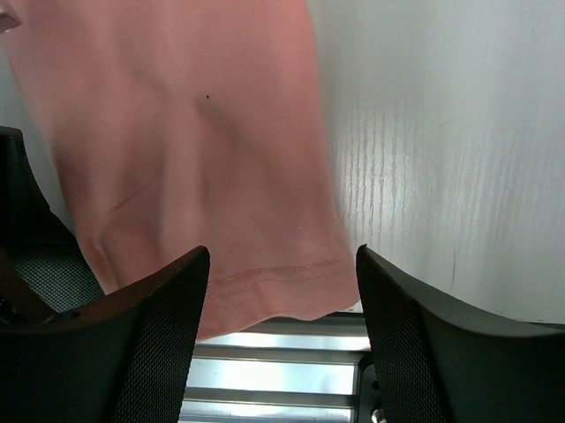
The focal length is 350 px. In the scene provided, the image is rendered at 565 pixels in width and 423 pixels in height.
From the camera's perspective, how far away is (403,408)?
0.091 m

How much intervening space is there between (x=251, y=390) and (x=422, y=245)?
13.5 centimetres

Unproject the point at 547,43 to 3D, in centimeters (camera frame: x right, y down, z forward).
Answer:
(12.9, -8.5, 16.9)

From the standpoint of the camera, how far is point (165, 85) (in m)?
0.175

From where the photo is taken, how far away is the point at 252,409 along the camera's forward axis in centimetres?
21.3

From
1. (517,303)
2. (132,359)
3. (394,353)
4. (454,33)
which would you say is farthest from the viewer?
(517,303)

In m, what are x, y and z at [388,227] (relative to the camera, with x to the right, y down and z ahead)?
(0.057, 0.008, 0.191)

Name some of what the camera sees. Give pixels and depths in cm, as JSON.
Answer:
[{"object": "stitched pink hem", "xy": [274, 278], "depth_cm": 19.4}]

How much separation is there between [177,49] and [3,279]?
0.416 feet

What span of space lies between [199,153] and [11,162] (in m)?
0.083

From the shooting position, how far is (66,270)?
0.583 feet

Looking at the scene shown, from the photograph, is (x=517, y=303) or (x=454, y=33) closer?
(x=454, y=33)

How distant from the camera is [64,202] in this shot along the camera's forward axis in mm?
191

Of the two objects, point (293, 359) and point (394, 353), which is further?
point (293, 359)

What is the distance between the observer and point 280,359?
0.207m

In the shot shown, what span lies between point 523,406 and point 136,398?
77 mm

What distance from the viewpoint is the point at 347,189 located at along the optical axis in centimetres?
18.7

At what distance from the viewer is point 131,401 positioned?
7.6 centimetres
